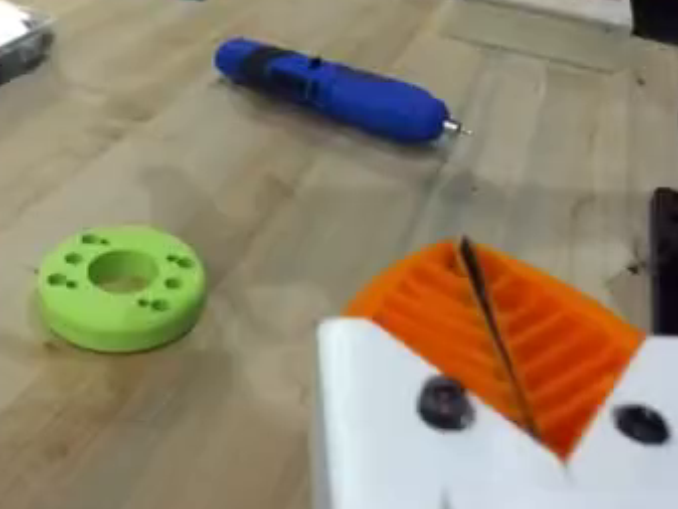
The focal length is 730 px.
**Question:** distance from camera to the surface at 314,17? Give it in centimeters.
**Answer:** It's 79.3 centimeters away.

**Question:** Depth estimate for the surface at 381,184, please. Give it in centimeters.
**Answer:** 53.4 centimeters.

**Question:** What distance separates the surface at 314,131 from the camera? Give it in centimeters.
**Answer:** It's 58.4 centimeters away.

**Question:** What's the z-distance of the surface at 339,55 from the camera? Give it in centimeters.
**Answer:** Estimated at 71.9 centimeters.

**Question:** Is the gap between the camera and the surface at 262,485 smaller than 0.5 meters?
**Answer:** yep

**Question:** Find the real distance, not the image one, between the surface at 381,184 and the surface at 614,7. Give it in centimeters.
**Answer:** Around 43.8 centimeters.

